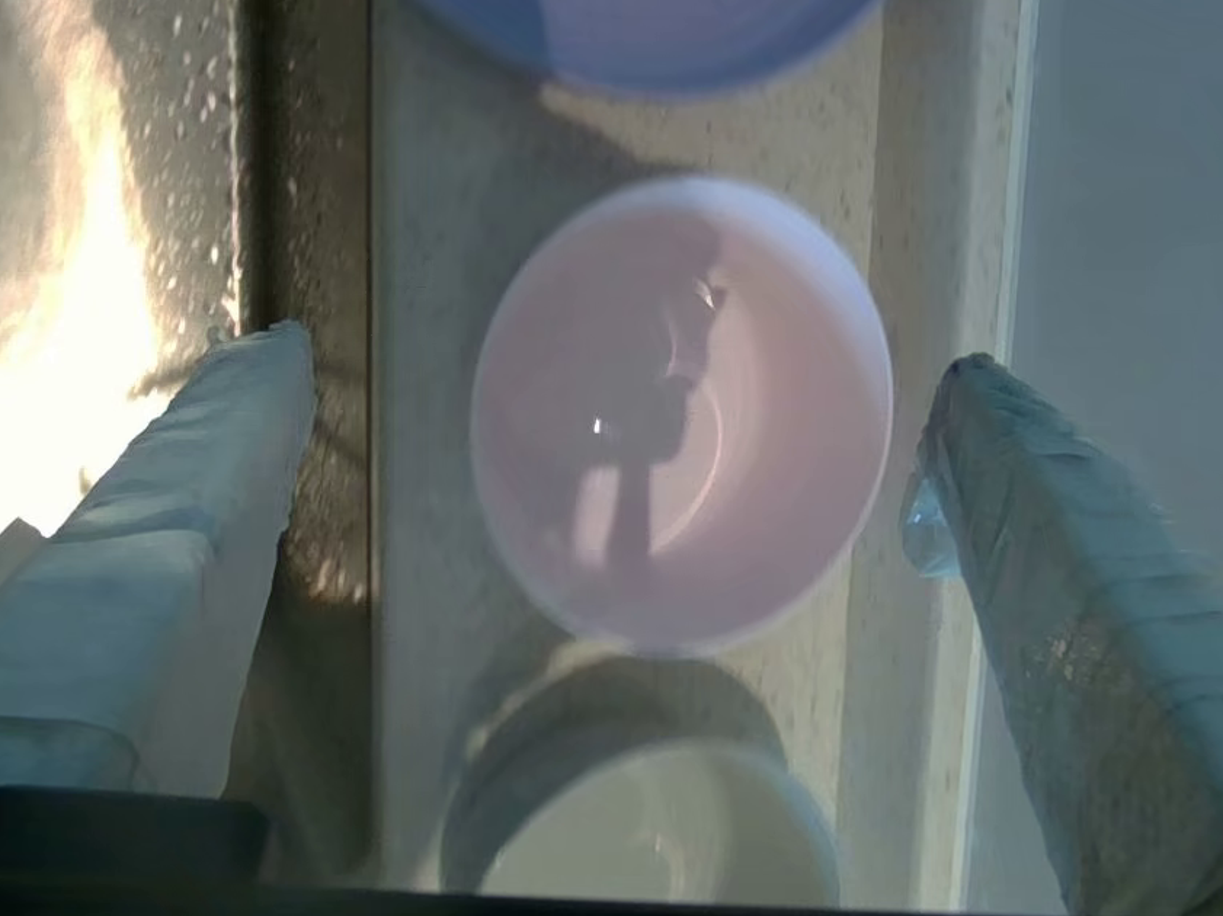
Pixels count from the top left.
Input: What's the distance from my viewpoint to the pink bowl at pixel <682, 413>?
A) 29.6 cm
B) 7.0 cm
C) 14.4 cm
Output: A
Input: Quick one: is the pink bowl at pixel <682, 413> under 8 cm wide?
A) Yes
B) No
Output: B
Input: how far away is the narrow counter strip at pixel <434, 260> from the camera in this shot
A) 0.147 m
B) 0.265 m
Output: B
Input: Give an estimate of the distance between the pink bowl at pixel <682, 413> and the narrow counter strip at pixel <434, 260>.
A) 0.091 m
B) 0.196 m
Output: A
